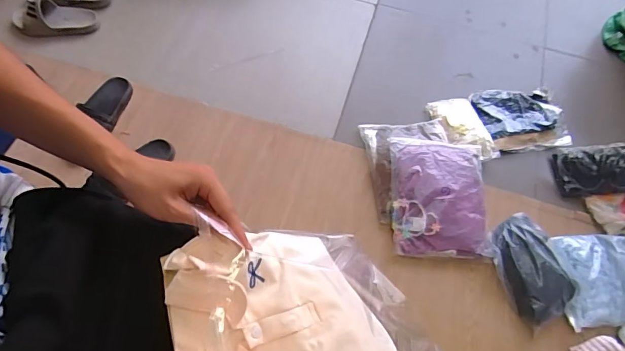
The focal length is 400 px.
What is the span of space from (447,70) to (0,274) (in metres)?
1.260

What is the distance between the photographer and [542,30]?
4.523ft

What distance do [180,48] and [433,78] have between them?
2.714ft

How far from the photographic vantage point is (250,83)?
128.0 centimetres

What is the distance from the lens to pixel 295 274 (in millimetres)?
453

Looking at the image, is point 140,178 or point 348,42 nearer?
point 140,178

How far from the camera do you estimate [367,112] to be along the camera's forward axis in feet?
4.135

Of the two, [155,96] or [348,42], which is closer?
[155,96]

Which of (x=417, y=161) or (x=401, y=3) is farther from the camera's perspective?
(x=401, y=3)

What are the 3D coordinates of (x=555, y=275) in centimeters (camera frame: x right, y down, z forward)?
(58.7, 24.1, 96.1)

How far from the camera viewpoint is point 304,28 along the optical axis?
1336mm

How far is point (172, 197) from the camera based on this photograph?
38.8 centimetres

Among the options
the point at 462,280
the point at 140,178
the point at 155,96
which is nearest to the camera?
the point at 140,178

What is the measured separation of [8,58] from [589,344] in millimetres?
1183

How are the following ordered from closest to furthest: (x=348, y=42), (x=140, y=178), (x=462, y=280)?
(x=140, y=178), (x=462, y=280), (x=348, y=42)

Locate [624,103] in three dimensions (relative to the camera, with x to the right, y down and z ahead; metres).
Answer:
(1.059, -0.245, 1.350)

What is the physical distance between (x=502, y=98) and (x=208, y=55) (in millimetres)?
931

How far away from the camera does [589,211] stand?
1101mm

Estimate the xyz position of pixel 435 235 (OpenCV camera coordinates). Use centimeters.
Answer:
(31.3, 15.2, 101.3)

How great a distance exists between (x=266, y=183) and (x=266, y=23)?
589 mm

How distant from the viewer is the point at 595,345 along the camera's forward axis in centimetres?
91.6

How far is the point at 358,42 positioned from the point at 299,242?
1016mm

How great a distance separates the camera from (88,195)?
43.6 cm
